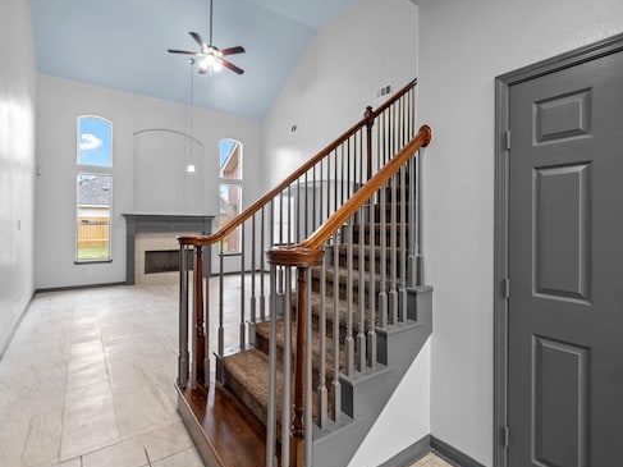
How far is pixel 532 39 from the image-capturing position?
1640 millimetres

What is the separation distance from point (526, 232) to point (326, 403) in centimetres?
130

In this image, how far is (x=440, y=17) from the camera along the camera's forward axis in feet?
6.68

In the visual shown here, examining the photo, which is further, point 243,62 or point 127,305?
point 243,62

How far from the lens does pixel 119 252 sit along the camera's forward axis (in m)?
7.27

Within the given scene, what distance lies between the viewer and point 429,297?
2.10m

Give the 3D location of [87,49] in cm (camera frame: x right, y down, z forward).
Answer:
(-404, -333, 623)

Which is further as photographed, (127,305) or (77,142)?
(77,142)

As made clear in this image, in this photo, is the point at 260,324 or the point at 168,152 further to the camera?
the point at 168,152

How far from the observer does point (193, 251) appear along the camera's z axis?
7.86 ft

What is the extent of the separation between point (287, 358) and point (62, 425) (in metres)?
1.97

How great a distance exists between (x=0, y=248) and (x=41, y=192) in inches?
152

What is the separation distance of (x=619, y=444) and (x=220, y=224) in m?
8.32

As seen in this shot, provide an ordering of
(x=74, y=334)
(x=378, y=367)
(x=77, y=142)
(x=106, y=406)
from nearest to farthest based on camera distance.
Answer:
(x=378, y=367)
(x=106, y=406)
(x=74, y=334)
(x=77, y=142)

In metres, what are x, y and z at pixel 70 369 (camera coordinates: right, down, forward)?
(-2.15, 1.21, 3.14)

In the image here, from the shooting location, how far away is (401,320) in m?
2.04

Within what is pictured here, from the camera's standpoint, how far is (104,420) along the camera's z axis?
7.71ft

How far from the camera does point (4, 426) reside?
2.30 metres

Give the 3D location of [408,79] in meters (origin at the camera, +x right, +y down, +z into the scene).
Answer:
(1.41, -2.22, 4.92)

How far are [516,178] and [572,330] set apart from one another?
76 cm

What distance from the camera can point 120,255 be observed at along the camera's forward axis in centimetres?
728

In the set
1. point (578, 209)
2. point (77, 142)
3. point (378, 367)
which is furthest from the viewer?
point (77, 142)

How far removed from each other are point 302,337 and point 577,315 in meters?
1.26
